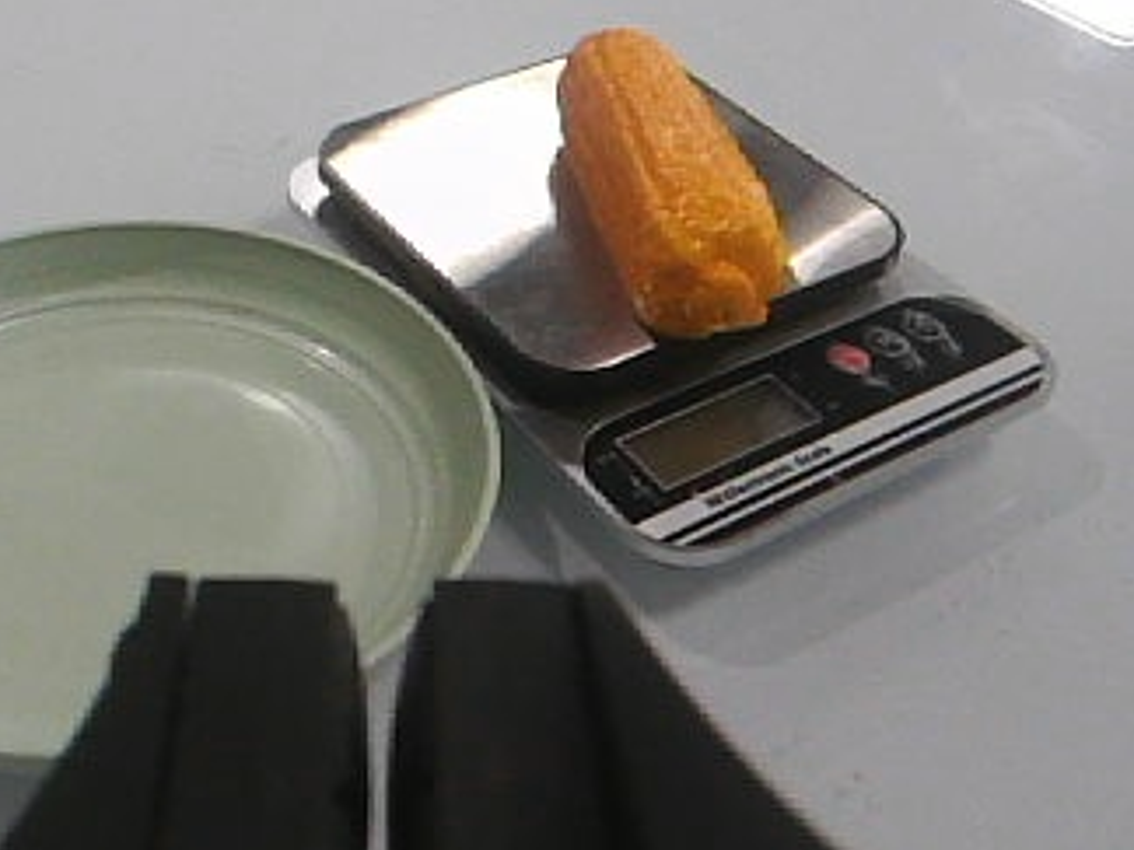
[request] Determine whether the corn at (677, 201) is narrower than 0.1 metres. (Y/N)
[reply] Y
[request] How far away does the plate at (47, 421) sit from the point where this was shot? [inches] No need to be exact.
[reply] 19 inches
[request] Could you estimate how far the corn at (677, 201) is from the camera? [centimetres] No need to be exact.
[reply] 45 centimetres
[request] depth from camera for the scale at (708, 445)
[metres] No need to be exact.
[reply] 0.45 metres
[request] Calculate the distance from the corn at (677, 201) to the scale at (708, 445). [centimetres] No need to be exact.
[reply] 6 centimetres
